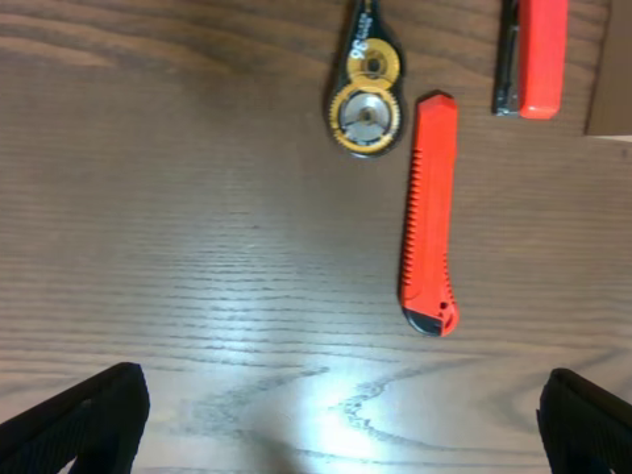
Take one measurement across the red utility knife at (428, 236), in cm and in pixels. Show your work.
Physical span ≈ 14.5 cm
Edge pixels: (427, 99), (429, 335)
Span in the image = √((429 - 427)² + (335 - 99)²) = 236 px
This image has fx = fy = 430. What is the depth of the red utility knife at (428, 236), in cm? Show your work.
Distance from the camera = focal length · physical span / span in the image = 430 · 14.5 / 236 = 26.4 cm
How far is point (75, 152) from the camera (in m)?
0.235
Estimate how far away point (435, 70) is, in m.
0.254
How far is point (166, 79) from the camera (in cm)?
23.4
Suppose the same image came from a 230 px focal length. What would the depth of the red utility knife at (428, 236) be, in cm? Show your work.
Distance from the camera = focal length · physical span / span in the image = 230 · 14.5 / 236 = 14.1 cm
